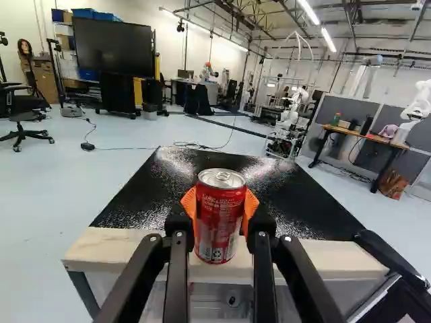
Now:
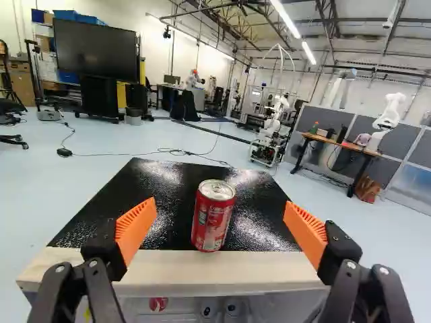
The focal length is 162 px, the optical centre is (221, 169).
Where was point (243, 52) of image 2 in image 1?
[257, 42]
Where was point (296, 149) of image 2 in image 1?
[314, 142]
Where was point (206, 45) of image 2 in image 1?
[219, 37]
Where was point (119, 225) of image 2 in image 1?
moved
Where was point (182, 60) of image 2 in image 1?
[196, 54]
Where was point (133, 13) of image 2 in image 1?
[147, 8]
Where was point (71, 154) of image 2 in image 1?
[93, 148]
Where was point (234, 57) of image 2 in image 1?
[247, 48]
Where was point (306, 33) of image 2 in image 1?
[326, 20]
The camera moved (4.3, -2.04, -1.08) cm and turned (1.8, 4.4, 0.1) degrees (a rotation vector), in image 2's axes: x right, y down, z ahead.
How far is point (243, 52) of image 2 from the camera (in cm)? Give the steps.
Same point in image 1: (257, 42)
Lens distortion: small
With the camera's turn undone = (257, 42) rotated by (-1.8, -4.4, -0.1) degrees = (243, 52)
Parallax in x = 243 − 243 = 0 px, too small to triangulate
Estimated depth ≈ 760.6 cm
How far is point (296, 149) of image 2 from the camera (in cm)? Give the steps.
Same point in image 1: (314, 142)
Lens distortion: small
With the camera's turn undone = (314, 142) rotated by (-1.8, -4.4, -0.1) degrees = (298, 148)
Parallax in x = 298 − 296 = 2 px, too small to triangulate
Estimated depth ≈ 337.4 cm
